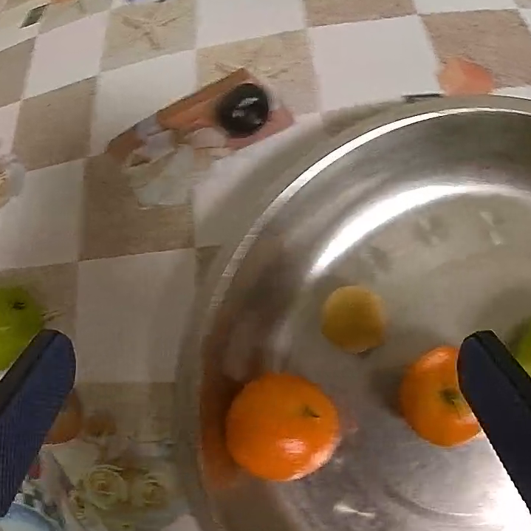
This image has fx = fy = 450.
Query: The steel bowl located at <484, 211> stays put; if you carried the brownish-yellow round fruit located at <353, 314> there, would you move it right or left across the image?
Result: right
Query: quick one: in the image, would the steel bowl located at <484, 211> go down or up to get to the brownish-yellow round fruit located at <353, 314>?
Result: down
Query: If the fingers spread to 0.5 inches, is the brownish-yellow round fruit located at <353, 314> too wide for them? Return a boolean.
Result: true
